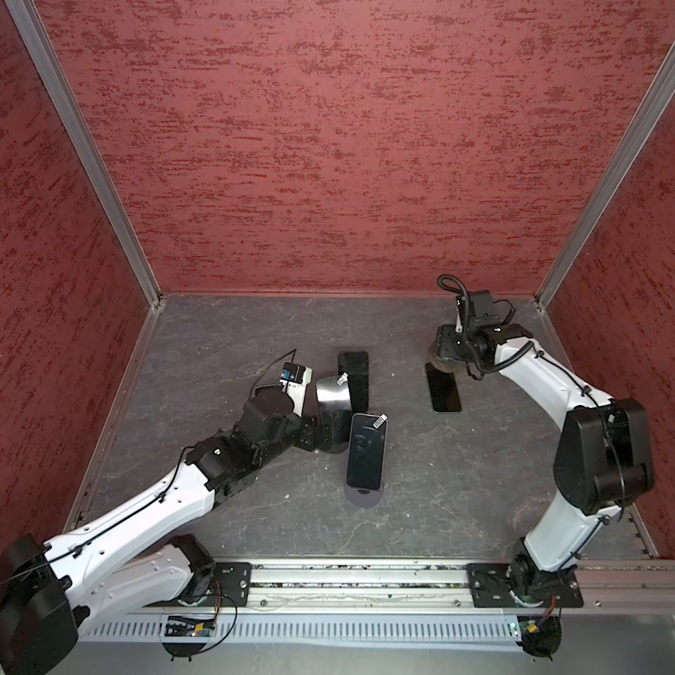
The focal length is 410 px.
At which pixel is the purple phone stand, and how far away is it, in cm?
(364, 497), 86.0 cm
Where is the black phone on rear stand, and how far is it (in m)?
(357, 364), 0.938 m
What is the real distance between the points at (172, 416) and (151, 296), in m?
0.443
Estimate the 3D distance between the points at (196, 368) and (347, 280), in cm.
49.9
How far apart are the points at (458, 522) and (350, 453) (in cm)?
26.7
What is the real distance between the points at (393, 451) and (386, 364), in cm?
24.3
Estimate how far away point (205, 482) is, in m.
0.530
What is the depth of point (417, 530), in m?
0.821
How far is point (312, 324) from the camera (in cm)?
117.0
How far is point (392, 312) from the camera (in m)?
1.199
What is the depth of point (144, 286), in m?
1.216
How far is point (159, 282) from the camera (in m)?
1.241
